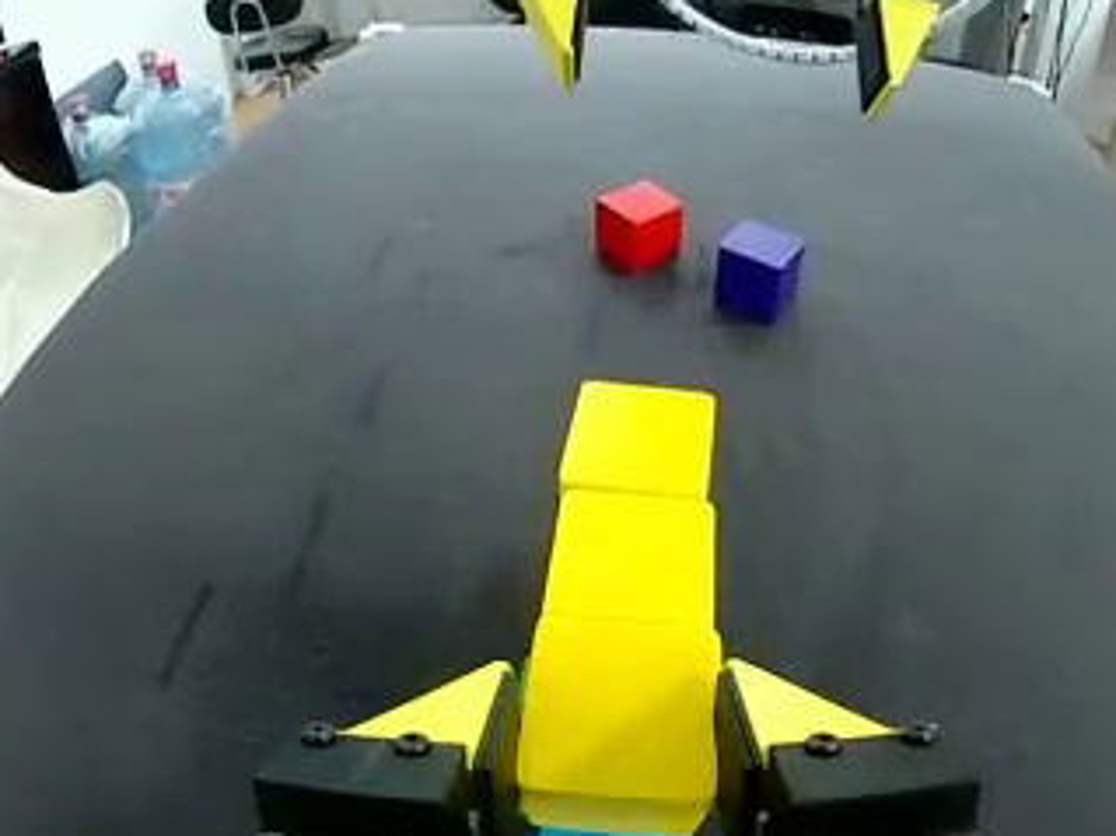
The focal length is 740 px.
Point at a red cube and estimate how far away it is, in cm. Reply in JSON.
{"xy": [638, 218], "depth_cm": 33.7}
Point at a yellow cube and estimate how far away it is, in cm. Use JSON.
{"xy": [638, 438], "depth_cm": 15.7}
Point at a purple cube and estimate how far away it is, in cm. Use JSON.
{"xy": [757, 281], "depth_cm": 31.9}
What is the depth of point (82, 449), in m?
0.265
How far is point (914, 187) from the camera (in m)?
0.435
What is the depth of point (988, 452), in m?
0.274
